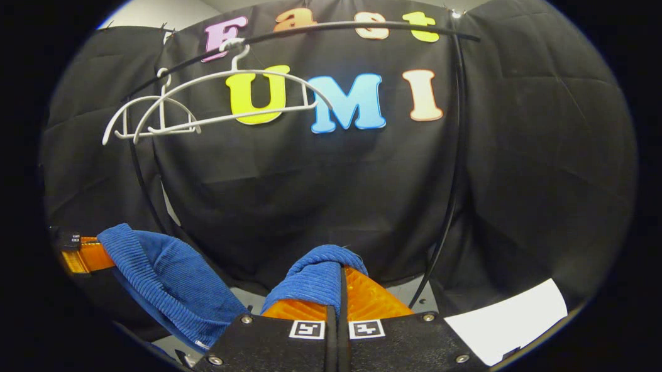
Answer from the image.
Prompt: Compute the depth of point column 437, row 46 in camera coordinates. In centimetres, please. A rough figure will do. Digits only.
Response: 71

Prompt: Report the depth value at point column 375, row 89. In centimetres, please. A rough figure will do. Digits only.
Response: 81

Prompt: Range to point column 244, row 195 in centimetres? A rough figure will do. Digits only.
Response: 90

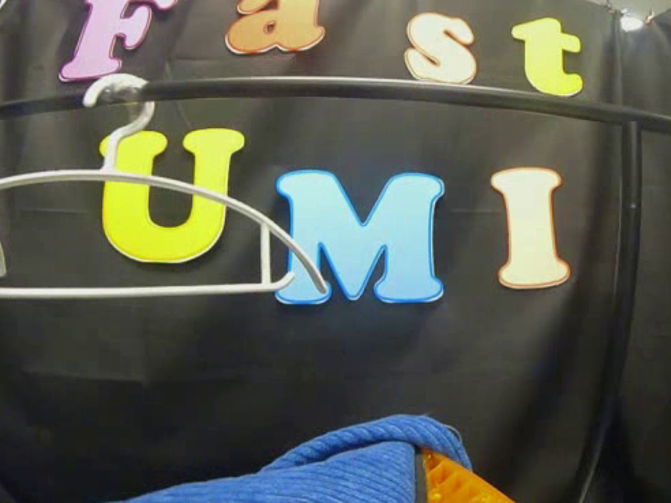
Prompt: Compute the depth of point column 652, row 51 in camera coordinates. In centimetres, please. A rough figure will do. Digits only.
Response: 81

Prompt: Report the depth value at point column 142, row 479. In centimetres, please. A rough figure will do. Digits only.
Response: 76

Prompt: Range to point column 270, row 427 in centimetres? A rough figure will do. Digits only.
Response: 81

